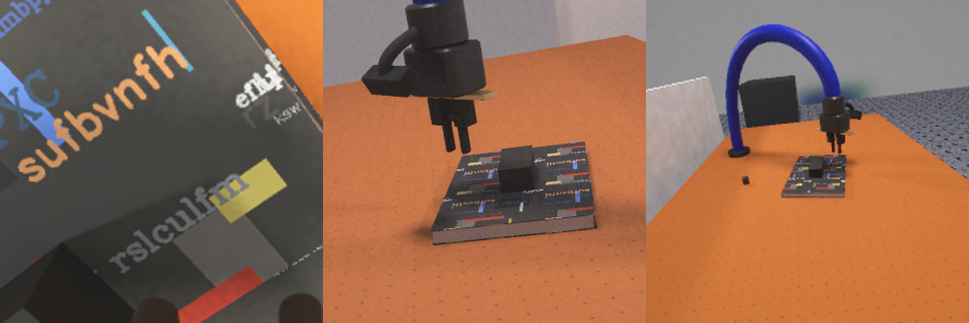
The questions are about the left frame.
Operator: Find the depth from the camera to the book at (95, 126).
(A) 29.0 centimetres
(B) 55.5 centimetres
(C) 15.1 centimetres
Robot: C
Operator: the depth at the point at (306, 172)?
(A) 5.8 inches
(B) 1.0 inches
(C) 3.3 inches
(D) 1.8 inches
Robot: A
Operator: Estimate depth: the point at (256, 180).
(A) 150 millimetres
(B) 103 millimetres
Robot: A
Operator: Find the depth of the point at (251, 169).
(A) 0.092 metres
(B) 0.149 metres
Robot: B
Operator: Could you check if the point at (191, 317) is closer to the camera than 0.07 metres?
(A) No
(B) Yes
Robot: A
